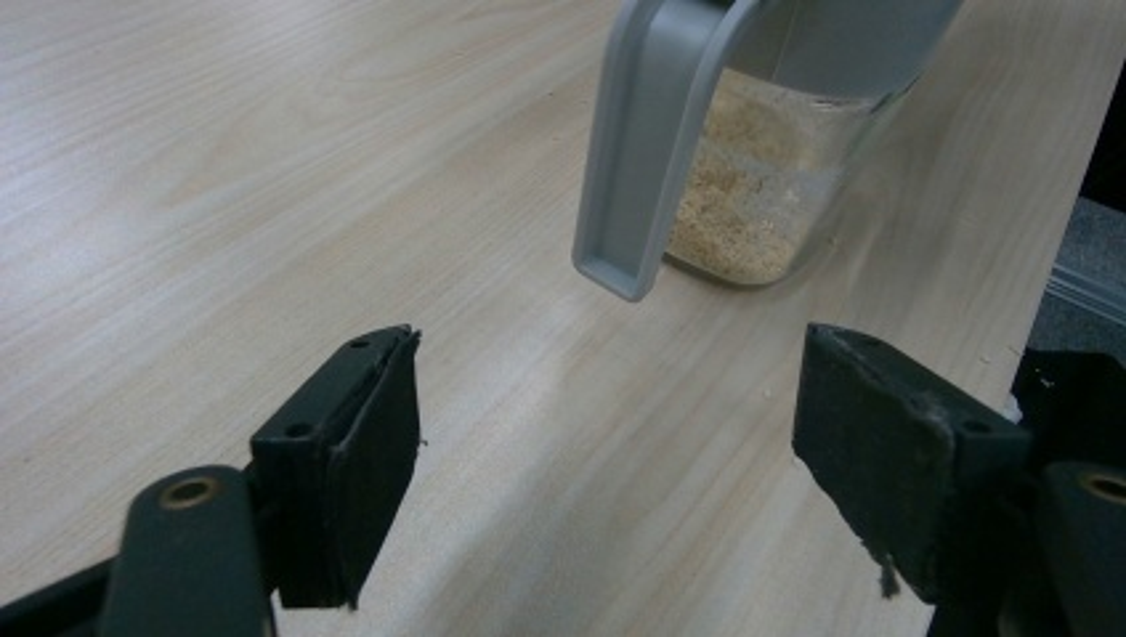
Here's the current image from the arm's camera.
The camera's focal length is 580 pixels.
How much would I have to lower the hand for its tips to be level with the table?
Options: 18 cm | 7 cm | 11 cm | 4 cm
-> 4 cm
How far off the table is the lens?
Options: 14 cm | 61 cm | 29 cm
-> 14 cm
